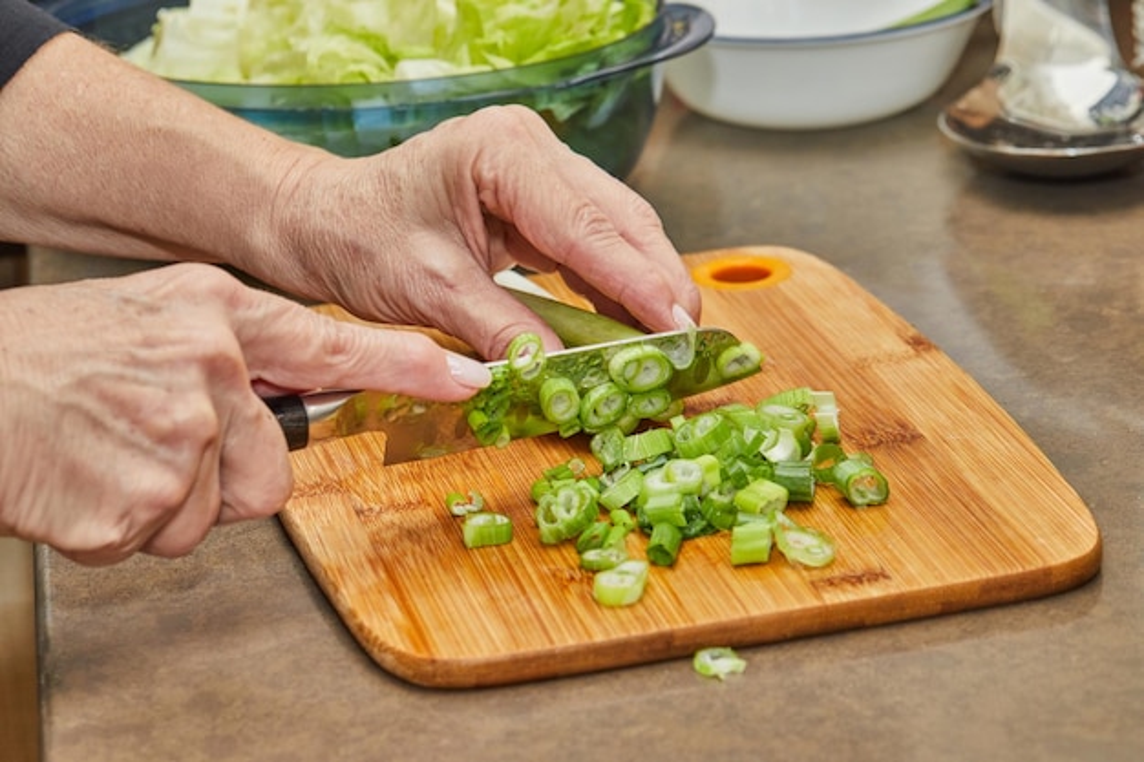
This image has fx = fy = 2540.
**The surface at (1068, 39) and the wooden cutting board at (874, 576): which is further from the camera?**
the surface at (1068, 39)

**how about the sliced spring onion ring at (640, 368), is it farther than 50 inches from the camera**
no

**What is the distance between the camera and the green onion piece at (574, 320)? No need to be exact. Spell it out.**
thirty-five inches

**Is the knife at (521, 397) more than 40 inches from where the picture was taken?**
no

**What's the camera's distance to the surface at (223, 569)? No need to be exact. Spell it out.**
thirty-three inches

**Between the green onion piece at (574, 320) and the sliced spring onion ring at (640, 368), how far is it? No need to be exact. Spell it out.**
two inches

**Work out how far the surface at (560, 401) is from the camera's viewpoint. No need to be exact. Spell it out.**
thirty-three inches

